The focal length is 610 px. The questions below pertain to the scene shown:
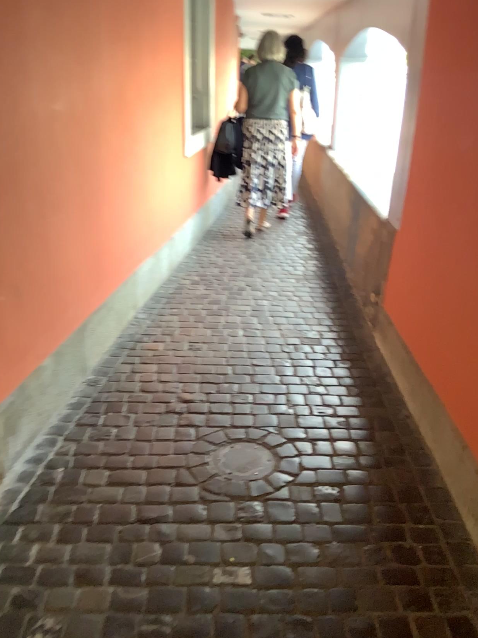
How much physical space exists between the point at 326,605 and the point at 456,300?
3.67 ft

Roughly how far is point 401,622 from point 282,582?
353 millimetres

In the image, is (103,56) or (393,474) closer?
(393,474)

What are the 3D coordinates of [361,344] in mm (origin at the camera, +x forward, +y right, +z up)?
(3374, 672, -139)

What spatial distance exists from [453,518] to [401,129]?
186 centimetres

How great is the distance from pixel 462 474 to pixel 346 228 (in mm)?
2648

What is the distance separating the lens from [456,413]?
2.14 m

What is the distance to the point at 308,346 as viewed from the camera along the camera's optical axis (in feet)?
10.9

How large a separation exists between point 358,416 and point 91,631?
56.5 inches

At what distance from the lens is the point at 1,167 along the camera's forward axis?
210 cm

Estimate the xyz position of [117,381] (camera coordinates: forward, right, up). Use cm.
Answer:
(293, -58, -30)

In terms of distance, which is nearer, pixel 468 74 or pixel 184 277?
pixel 468 74

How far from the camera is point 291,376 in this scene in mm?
3017

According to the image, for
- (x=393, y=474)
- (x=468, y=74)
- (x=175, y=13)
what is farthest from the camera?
(x=175, y=13)

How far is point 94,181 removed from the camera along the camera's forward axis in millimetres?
2991

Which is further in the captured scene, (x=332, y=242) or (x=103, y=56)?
(x=332, y=242)

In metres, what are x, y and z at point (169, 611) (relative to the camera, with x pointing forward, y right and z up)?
(1.74, -0.20, -0.83)

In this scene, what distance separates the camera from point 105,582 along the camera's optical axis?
1.83 m

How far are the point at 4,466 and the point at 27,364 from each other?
39cm

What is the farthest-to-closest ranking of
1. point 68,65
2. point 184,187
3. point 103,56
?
point 184,187 > point 103,56 > point 68,65

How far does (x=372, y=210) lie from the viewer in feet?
11.4

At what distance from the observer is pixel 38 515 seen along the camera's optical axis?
208 centimetres

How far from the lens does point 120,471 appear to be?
231 cm
